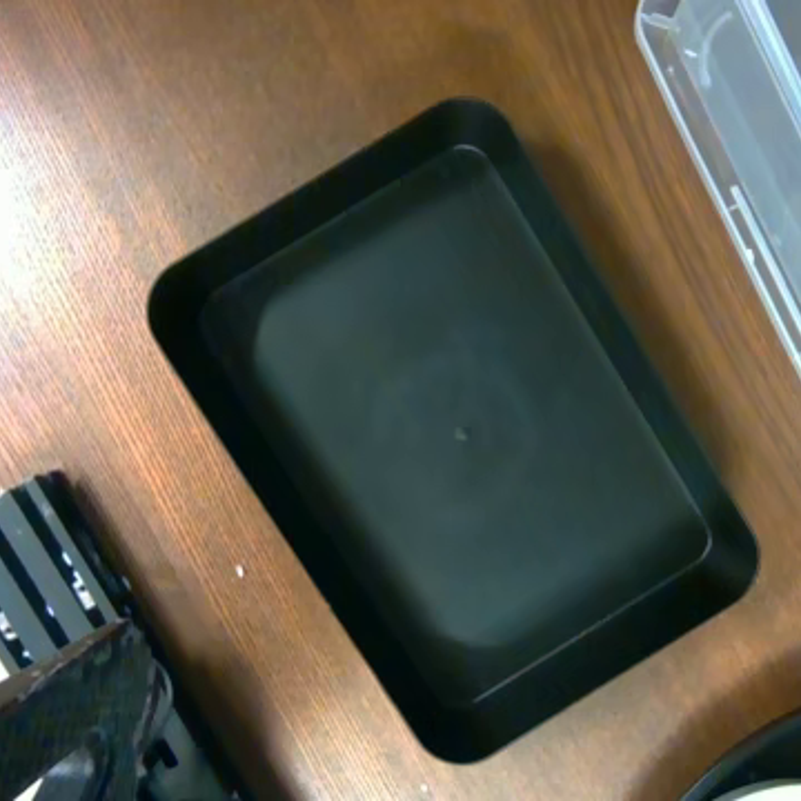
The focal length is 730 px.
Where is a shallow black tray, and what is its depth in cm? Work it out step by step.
Location: (390, 332)
Edge pixels: (305, 188), (606, 679)
Apparent span = sqrt((606 - 305)**2 + (679 - 188)**2) = 576 px
True span ~ 28.4 cm
Depth = focal length * true span / apparent span = 730 * 28.4 / 576 = 36.0 cm
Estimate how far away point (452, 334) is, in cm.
36.4
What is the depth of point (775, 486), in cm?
38.4
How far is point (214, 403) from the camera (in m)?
0.350
